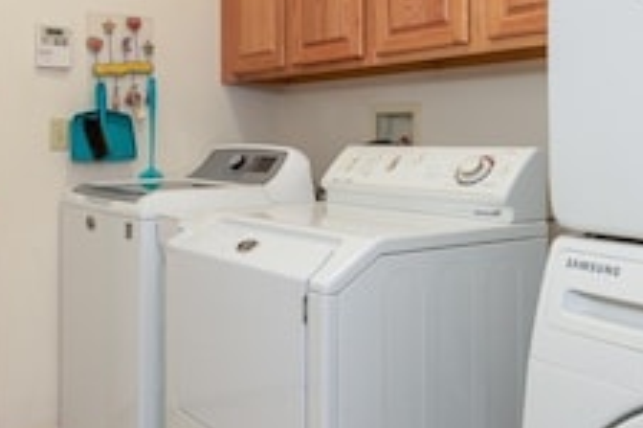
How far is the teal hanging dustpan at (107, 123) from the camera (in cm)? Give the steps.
Edge pixels: (103, 81), (103, 161)
Physical span ~ 28.1 cm
Span in the image = 161 - 81 = 80 px
Focal length ~ 720 px
Depth = focal length * physical span / span in the image = 720 * 28.1 / 80 = 252.9 cm
